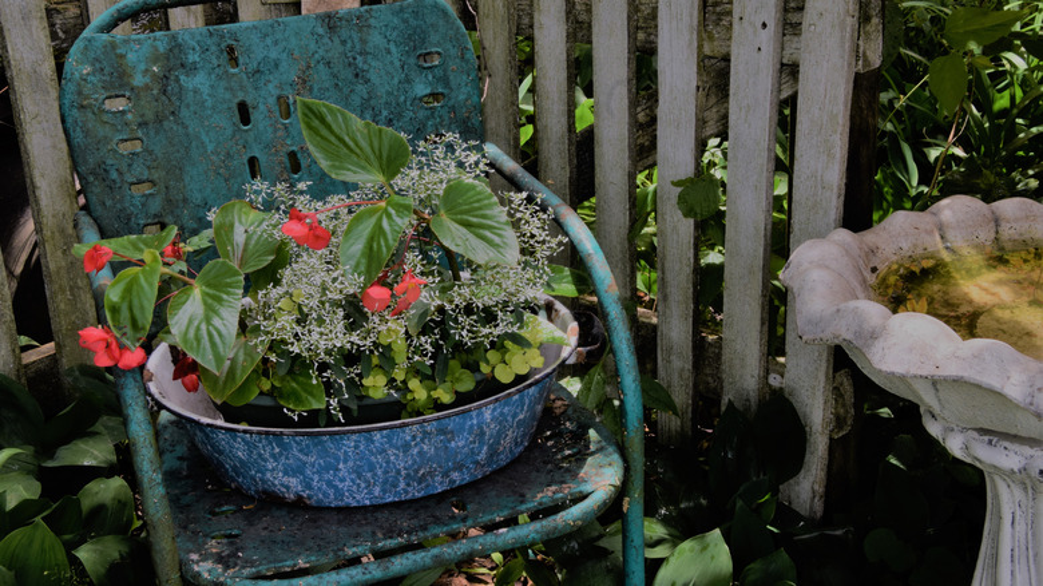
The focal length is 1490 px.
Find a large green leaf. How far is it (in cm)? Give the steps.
Pixel: (351, 143)
Endpoints: (297, 115), (400, 170)
Size in the image = √((400 - 297)² + (170 - 115)²) = 117 px
Real size ≈ 10.9 cm
Depth = focal length × real size / size in the image = 1490 × 10.9 / 117 = 138.8 cm
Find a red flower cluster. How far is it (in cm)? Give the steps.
Pixel: (110, 349)
Endpoints: (79, 332), (141, 364)
Size in the image = √((141 - 79)² + (364 - 332)²) = 70 px
Real size ≈ 6.3 cm
Depth = focal length × real size / size in the image = 1490 × 6.3 / 70 = 134.1 cm
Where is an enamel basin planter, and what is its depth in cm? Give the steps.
Pixel: (367, 447)
Endpoints: (206, 455), (535, 423)
Size in the image = √((535 - 206)² + (455 - 423)²) = 331 px
Real size ≈ 32.0 cm
Depth = focal length × real size / size in the image = 1490 × 32.0 / 331 = 144.0 cm
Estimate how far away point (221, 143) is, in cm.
171.6
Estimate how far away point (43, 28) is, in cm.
186.7
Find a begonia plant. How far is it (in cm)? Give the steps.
Pixel: (341, 278)
Endpoints: (80, 335), (558, 246)
Size in the image = √((558 - 80)² + (335 - 246)²) = 486 px
Real size ≈ 46.3 cm
Depth = focal length × real size / size in the image = 1490 × 46.3 / 486 = 141.9 cm
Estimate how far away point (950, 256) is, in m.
1.630
